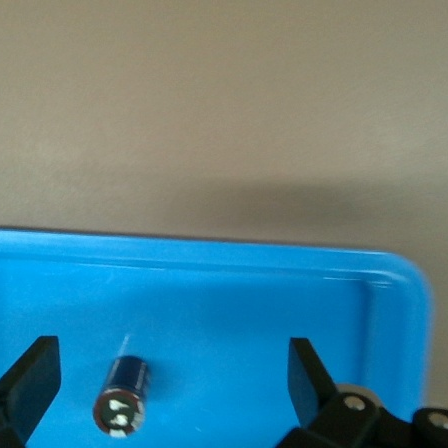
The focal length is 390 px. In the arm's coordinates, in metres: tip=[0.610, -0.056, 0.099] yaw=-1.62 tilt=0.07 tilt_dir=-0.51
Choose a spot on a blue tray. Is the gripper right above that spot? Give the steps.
Blue tray: pixel (209, 310)
Spot straight below the gripper: (179, 298)
Offset right in the image: about 0.021 m
Offset up in the image: about -0.010 m
Image right, in the arm's axes = (cos(yaw), sin(yaw)) = (cos(-1.62), sin(-1.62)) = (-0.049, -0.999)
Image up, in the arm's axes = (-sin(yaw), cos(yaw)) = (0.999, -0.049)
Move = offset right * image right + offset up * image up = 0.021 * (-0.049, -0.999) + (-0.010) * (0.999, -0.049) = (-0.011, -0.020) m
Target = tip + move = (0.610, -0.056) + (-0.011, -0.020) = (0.599, -0.076) m
Distance to move = sqrt((-0.011)^2 + (-0.020)^2) = 0.023 m
Lined up (within 0.02 m)? 0.023 >= 0.02, so no
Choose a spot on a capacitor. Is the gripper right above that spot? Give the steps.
Capacitor: pixel (118, 410)
Spot straight below the gripper: (179, 298)
Offset right in the image: about -0.035 m
Offset up in the image: about -0.054 m
Image right, in the arm's axes = (cos(yaw), sin(yaw)) = (cos(-1.62), sin(-1.62)) = (-0.049, -0.999)
Image up, in the arm's axes = (-sin(yaw), cos(yaw)) = (0.999, -0.049)
Move = offset right * image right + offset up * image up = -0.035 * (-0.049, -0.999) + (-0.054) * (0.999, -0.049) = (-0.052, 0.038) m
Target = tip + move = (0.610, -0.056) + (-0.052, 0.038) = (0.558, -0.018) m
Distance to move = sqrt((-0.052)^2 + 0.038^2) = 0.064 m
Lined up (within 0.02 m)? 0.064 >= 0.02, so no
